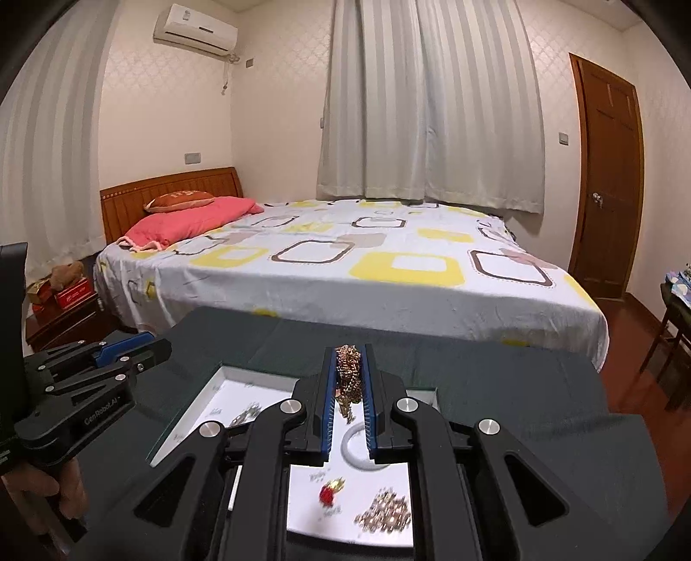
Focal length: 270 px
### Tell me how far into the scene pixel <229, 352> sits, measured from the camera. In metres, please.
About 0.46 m

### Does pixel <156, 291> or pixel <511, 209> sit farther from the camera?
Pixel <511, 209>

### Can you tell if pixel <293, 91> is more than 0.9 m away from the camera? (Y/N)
Y

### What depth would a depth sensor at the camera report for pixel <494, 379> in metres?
About 0.37 m

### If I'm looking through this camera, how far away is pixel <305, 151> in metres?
About 1.85 m

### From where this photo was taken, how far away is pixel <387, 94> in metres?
About 1.43 m

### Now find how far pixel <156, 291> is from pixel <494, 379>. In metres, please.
About 1.00 m

